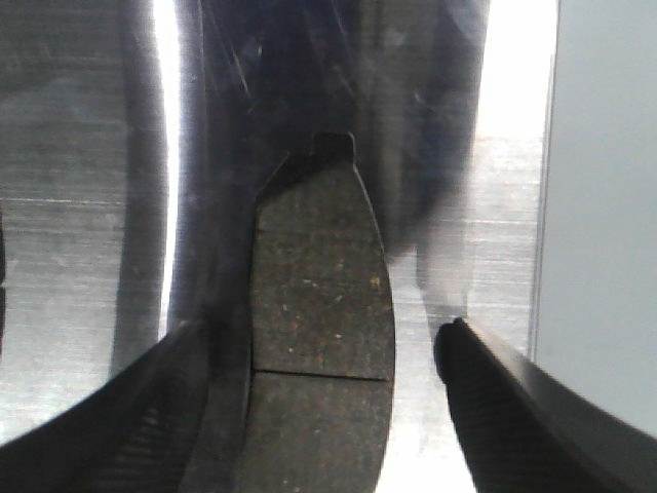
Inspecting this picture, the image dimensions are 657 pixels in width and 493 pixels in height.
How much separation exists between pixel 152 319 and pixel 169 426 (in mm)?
36

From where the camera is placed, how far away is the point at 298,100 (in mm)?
120

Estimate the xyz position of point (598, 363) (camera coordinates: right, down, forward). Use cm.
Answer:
(7.8, 3.8, 14.6)

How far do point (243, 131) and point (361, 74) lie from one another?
3.1cm

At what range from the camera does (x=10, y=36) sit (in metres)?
0.120

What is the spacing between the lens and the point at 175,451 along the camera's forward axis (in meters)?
0.097

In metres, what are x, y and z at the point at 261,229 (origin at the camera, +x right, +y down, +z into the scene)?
(-0.015, 0.000, 0.111)

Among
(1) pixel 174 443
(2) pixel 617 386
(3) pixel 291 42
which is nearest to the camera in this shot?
(1) pixel 174 443

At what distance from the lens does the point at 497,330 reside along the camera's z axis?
4.81 inches

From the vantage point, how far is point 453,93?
118 mm

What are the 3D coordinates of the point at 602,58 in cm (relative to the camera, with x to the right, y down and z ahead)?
(7.3, -4.6, 13.5)

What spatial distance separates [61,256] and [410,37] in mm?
98

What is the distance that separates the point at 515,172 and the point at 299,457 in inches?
3.23

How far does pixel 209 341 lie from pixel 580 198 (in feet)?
0.349

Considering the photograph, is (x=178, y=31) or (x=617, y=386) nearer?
(x=178, y=31)

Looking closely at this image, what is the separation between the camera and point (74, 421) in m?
0.077

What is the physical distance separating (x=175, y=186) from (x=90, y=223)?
22mm

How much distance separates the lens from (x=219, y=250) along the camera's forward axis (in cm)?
12.3

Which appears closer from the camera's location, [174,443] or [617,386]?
[174,443]

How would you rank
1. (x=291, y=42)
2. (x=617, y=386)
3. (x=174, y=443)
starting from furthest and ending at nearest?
1. (x=617, y=386)
2. (x=291, y=42)
3. (x=174, y=443)

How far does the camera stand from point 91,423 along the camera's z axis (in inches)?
2.99

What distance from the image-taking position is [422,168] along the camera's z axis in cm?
12.0
